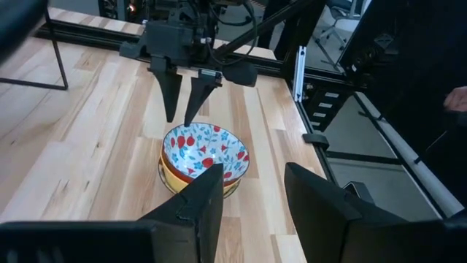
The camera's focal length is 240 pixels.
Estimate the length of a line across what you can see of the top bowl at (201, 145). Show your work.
Real size ≈ 11.9 cm
Edge pixels: (163, 150), (248, 156)
Size in the image = √((248 - 163)² + (156 - 150)²) = 85 px
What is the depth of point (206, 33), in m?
0.292
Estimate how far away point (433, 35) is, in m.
1.926
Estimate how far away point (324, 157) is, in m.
0.506
